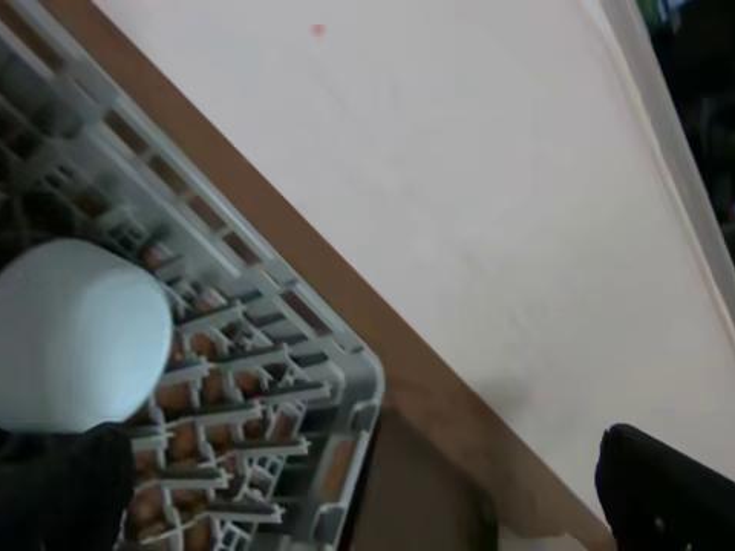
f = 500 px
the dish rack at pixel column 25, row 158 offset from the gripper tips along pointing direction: 0.288m
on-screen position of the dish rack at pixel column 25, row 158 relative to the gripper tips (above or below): above
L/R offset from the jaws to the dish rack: 0.243m left
